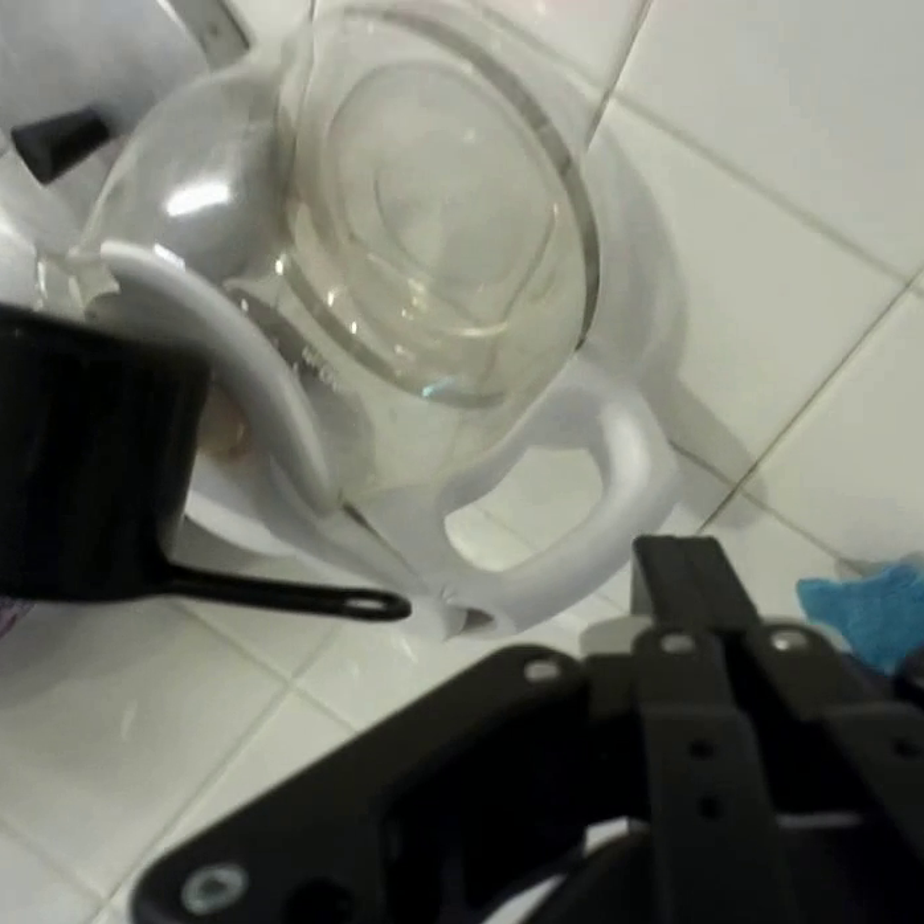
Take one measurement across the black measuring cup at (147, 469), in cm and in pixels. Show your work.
Real size ≈ 6.1 cm
Edges: (115, 601), (177, 348)
Size in the image = sqrt((177 - 115)^2 + (601 - 348)^2) = 260 px
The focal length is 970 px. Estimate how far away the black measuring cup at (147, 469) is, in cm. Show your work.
Distance from the camera = focal length * real size / size in the image = 970 * 6.1 / 260 = 22.8 cm
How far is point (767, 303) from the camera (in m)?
0.321
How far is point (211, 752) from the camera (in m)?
0.403
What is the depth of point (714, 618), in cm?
13.6
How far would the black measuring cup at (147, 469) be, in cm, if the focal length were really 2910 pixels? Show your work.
Distance from the camera = focal length * real size / size in the image = 2910 * 6.1 / 260 = 68.3 cm
